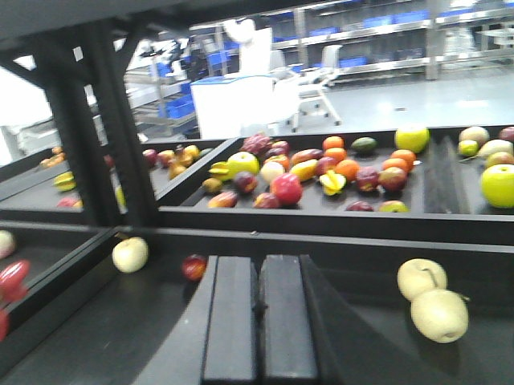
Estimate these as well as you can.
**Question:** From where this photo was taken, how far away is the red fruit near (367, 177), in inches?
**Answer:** 45.6 inches

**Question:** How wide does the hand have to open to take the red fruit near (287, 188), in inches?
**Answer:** 3.6 inches

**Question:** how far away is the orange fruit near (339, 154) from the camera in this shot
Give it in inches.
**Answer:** 54.5 inches

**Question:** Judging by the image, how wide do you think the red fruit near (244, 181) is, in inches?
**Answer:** 2.8 inches

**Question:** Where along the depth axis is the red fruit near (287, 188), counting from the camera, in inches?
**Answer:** 44.9 inches

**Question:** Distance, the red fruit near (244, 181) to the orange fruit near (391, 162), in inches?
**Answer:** 17.8 inches

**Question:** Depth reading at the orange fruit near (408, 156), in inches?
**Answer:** 48.6 inches

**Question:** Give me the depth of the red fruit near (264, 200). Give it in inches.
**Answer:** 42.7 inches

